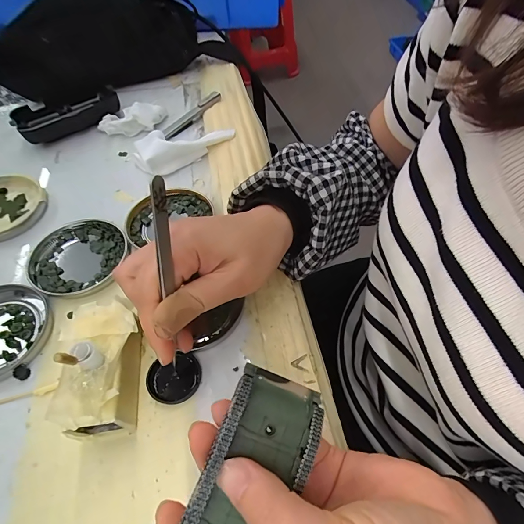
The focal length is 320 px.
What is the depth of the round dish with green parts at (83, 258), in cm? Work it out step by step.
Edge pixels: (29, 257), (125, 257)
True span ~ 8.2 cm
Span in pixels = 125 - 29 = 96 px
Depth = focal length * true span / span in pixels = 320 * 8.2 / 96 = 27.3 cm
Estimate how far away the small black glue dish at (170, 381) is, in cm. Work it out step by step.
Edge pixels: (145, 379), (201, 379)
True span ~ 3.9 cm
Span in pixels = 201 - 145 = 56 px
Depth = focal length * true span / span in pixels = 320 * 3.9 / 56 = 22.3 cm
